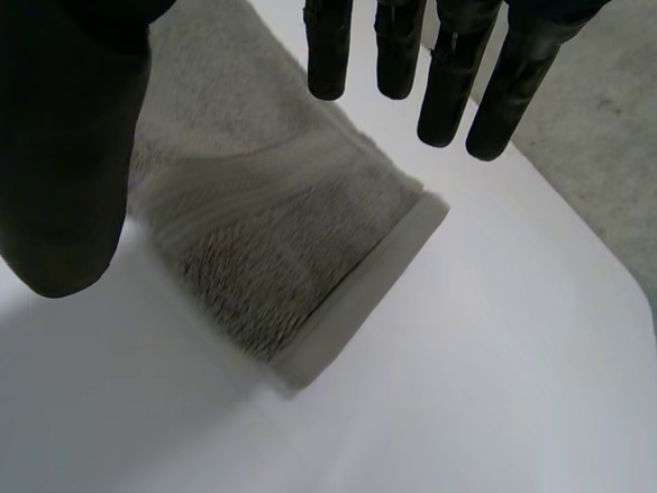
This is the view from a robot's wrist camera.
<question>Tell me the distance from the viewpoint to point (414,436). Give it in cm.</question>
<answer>24.5</answer>
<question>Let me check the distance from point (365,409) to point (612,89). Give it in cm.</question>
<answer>50.8</answer>
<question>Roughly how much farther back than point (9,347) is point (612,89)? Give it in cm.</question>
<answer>37.0</answer>
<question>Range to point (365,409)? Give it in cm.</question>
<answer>23.5</answer>
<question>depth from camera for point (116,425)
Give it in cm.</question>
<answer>16.6</answer>
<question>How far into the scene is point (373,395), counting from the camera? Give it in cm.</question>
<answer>24.3</answer>
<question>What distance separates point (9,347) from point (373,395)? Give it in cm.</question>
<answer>17.1</answer>
